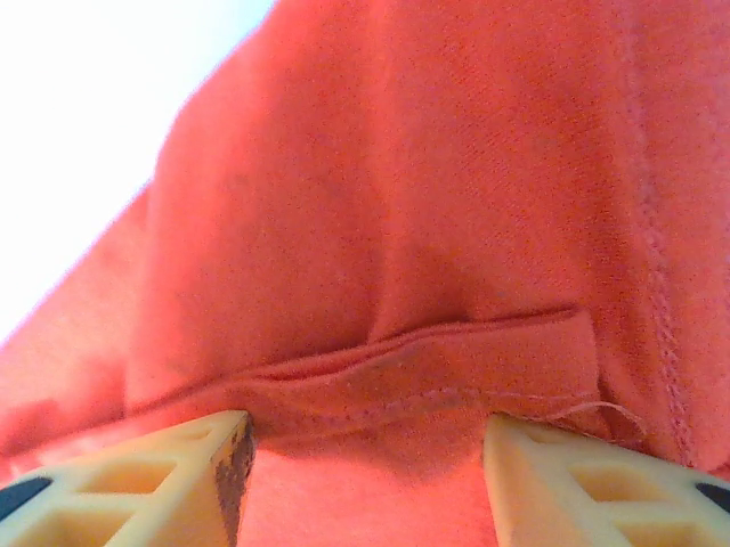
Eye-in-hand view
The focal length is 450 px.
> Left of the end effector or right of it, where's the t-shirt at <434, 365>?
right
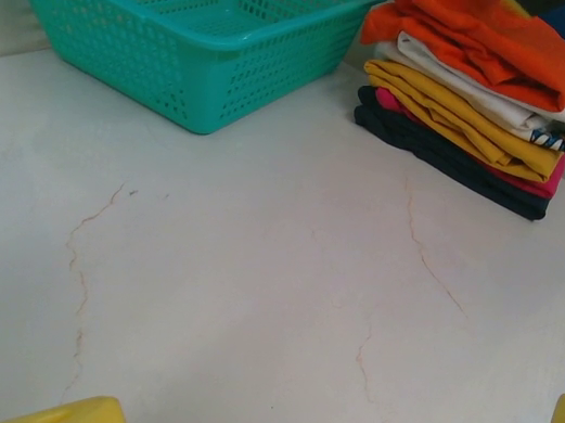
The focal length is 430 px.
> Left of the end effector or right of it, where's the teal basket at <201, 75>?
left
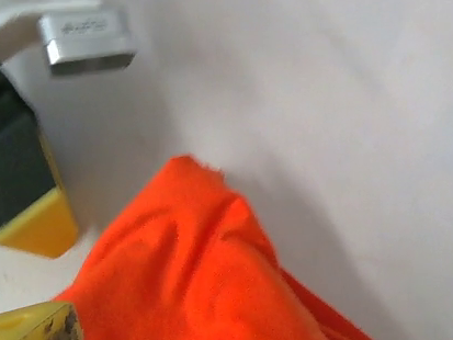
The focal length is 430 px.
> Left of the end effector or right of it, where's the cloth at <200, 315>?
left
